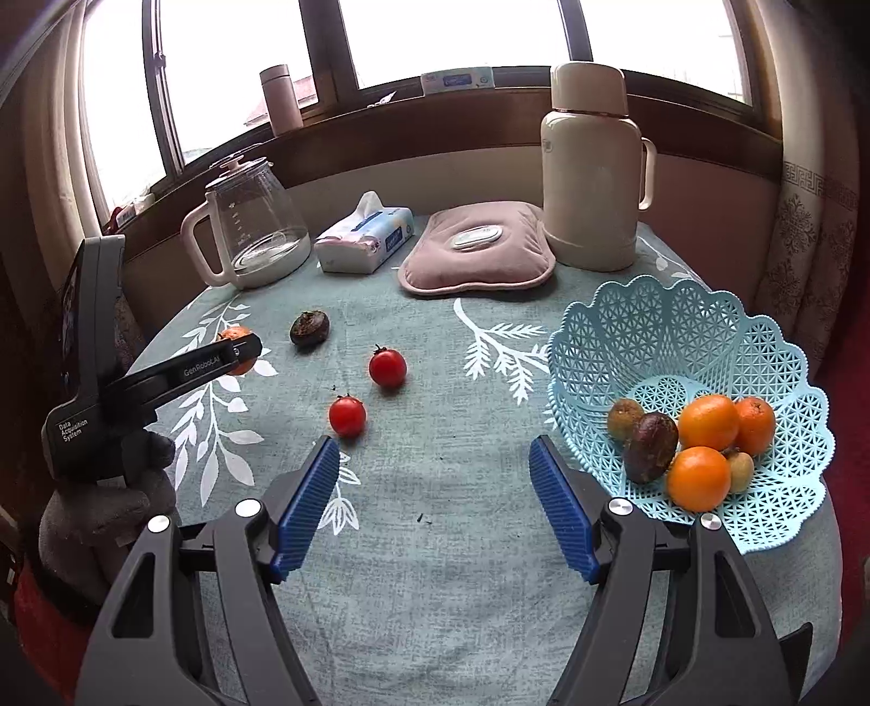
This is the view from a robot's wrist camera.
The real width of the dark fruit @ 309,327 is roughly 1.8 in.
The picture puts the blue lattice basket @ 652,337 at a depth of 8.9 in.
